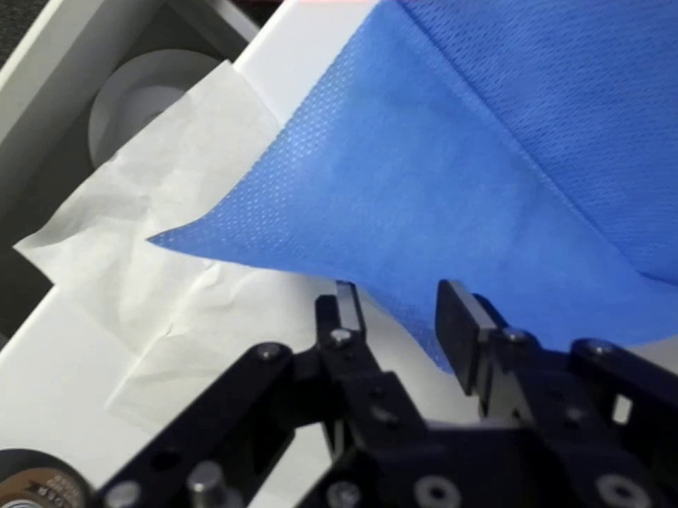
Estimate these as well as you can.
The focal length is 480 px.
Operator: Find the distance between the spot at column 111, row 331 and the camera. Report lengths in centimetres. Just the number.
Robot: 27.7
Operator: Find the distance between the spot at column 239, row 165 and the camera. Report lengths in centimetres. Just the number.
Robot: 25.4
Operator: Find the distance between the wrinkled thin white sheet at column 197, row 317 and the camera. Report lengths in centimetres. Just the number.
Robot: 27.3
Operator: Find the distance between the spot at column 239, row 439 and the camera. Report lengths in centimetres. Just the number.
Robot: 9.6
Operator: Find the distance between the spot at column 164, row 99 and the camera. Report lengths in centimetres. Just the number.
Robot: 38.9
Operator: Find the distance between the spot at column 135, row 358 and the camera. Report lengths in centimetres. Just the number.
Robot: 28.4
